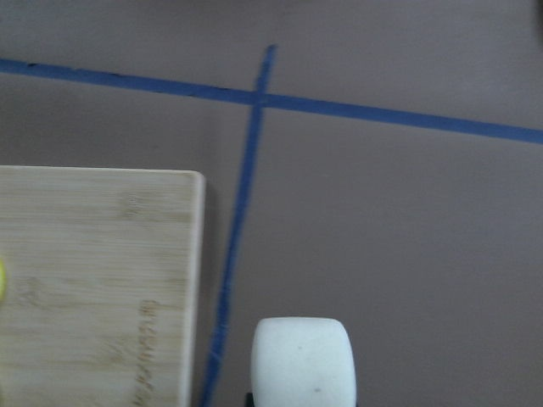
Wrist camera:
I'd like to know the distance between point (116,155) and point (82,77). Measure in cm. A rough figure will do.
6
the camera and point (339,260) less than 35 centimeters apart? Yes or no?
Yes
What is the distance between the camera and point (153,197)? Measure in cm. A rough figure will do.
26
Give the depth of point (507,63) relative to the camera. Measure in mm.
289
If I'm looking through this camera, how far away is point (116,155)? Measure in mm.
279
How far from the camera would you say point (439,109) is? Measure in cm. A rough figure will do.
29
